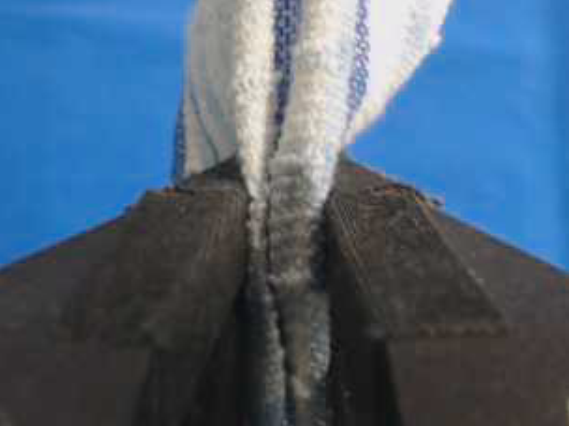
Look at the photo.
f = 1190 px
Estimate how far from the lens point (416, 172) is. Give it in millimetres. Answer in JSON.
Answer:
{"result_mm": 564}
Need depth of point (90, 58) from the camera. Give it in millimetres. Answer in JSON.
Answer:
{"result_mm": 583}
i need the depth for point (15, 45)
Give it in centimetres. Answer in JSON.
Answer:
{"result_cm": 58.5}
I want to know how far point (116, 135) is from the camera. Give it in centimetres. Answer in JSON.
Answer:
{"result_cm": 56.9}
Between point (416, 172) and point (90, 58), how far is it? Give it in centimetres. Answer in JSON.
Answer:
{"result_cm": 16.9}
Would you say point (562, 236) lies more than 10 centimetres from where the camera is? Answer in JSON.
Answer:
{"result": true}
